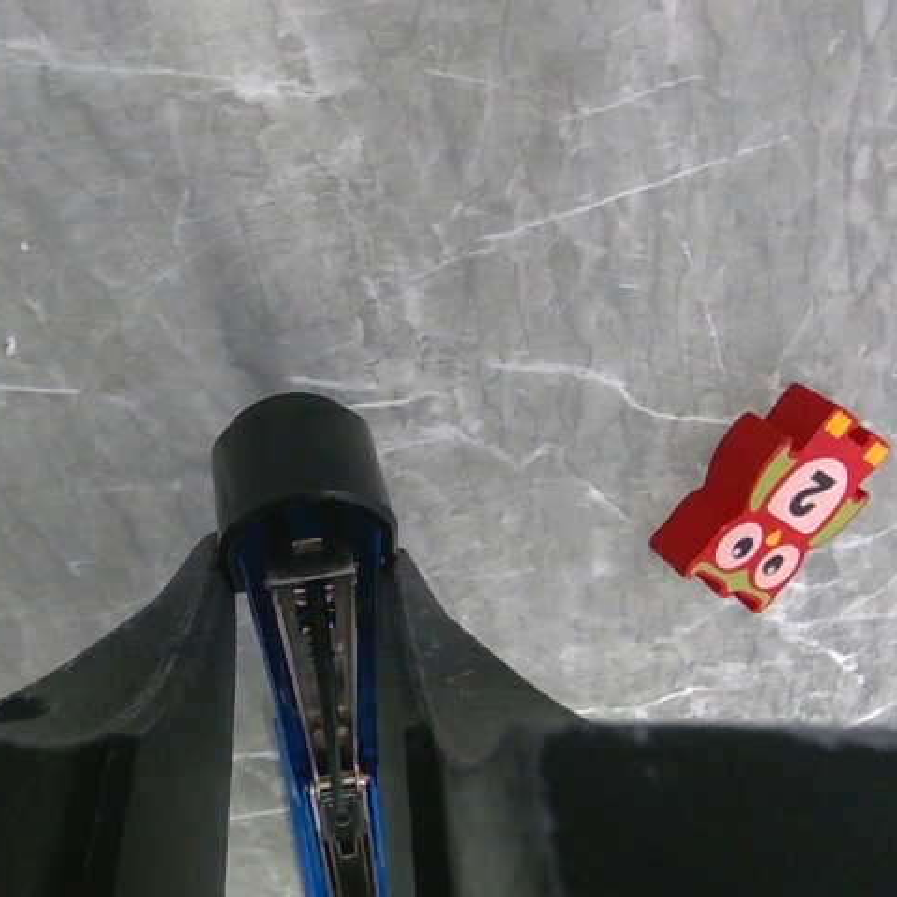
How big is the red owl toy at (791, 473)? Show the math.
Real span ≈ 6.8 cm
Edge pixels: (710, 588), (838, 408)
Span in pixels = √((838 − 710)² + (588 − 408)²) = 221 px
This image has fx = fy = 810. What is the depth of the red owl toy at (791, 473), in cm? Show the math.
Depth = focal length × real span ÷ span in pixels = 810 × 6.8 ÷ 221 = 24.9 cm
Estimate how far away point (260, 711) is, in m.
0.25
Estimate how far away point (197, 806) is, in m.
0.09
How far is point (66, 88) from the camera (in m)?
0.15
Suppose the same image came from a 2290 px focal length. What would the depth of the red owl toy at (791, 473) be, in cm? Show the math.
Depth = focal length × real span ÷ span in pixels = 2290 × 6.8 ÷ 221 = 70.5 cm
